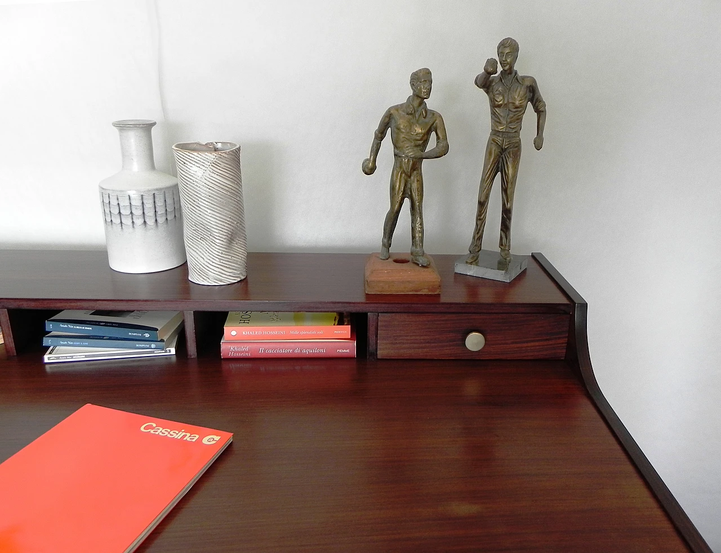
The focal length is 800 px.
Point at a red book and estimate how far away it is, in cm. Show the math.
Pixel: (288, 349)
Endpoints: (221, 349), (355, 347)
Span in the image = √((355 - 221)² + (349 - 347)²) = 134 px
Actual span ≈ 21.7 cm
Distance = focal length × actual span / span in the image = 800 × 21.7 / 134 = 129.6 cm
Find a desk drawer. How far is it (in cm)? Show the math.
Pixel: (461, 324)
Endpoints: (378, 336), (566, 336)
Span in the image = 566 - 378 = 188 px
Actual span ≈ 30.3 cm
Distance = focal length × actual span / span in the image = 800 × 30.3 / 188 = 128.9 cm
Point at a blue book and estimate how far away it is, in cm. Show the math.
Pixel: (118, 324)
Endpoints: (45, 322), (179, 324)
Span in the image = √((179 - 45)² + (324 - 322)²) = 134 px
Actual span ≈ 21.9 cm
Distance = focal length × actual span / span in the image = 800 × 21.9 / 134 = 130.7 cm
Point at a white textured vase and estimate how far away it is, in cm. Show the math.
Pixel: (141, 207)
Endpoints: (133, 119), (148, 272)
Span in the image = √((148 - 133)² + (272 - 119)²) = 154 px
Actual span ≈ 26.1 cm
Distance = focal length × actual span / span in the image = 800 × 26.1 / 154 = 135.6 cm
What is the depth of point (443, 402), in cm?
117.7
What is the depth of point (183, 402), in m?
1.169
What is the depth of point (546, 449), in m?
1.082
